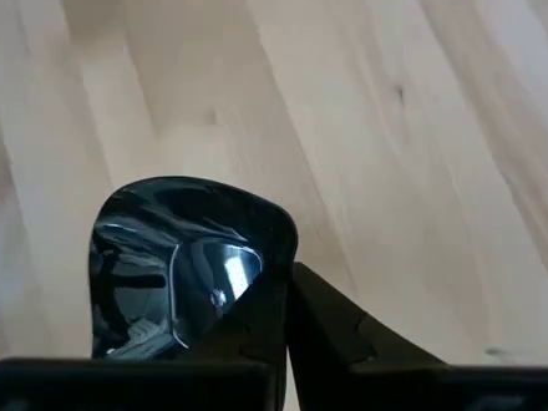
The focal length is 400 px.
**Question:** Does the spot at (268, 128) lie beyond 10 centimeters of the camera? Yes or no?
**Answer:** Yes.

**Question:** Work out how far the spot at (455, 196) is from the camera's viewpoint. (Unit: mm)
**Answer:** 229 millimeters.

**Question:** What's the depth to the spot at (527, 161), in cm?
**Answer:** 22.1 centimeters.

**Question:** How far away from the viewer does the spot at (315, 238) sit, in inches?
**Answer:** 9.7 inches.

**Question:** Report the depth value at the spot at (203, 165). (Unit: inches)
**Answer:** 10.7 inches.

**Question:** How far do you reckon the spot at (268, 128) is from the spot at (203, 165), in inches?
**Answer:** 2.0 inches.

